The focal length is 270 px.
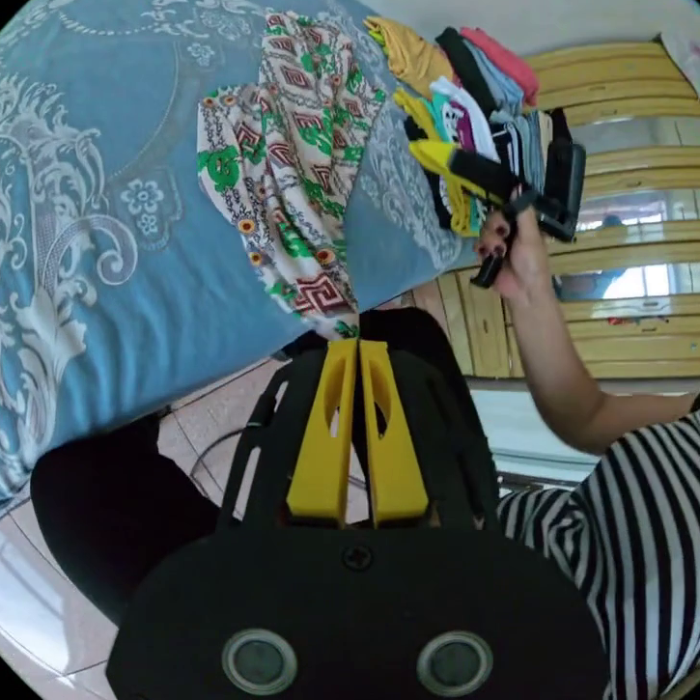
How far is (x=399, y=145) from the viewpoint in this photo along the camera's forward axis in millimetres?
436

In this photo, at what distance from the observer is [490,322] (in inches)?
52.18

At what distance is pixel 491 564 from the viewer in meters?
0.042

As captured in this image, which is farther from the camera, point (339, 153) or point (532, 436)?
point (532, 436)

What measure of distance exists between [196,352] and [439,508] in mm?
221

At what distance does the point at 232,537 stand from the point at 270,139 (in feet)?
1.067

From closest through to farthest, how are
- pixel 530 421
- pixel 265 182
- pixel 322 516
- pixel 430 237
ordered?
1. pixel 322 516
2. pixel 265 182
3. pixel 430 237
4. pixel 530 421

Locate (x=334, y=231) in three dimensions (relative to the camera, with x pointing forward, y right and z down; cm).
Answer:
(30.6, -1.9, -14.1)

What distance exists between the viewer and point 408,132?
17.71 inches

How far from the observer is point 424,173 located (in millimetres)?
484

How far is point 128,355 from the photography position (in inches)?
6.61

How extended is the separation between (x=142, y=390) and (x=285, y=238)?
0.192m

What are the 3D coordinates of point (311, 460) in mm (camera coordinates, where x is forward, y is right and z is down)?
(72, -11, 31)

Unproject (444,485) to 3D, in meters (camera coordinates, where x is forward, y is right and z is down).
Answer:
(0.065, 0.025, 0.036)

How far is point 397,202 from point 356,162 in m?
0.099

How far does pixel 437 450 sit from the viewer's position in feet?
0.241

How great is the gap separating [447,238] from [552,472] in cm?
155.4

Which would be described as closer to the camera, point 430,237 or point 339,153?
point 339,153

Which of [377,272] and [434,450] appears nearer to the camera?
[434,450]

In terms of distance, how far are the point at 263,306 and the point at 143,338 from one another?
0.369ft

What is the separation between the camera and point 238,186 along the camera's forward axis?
8.67 inches

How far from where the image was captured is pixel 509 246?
0.791 feet

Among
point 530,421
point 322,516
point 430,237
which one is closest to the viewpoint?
point 322,516
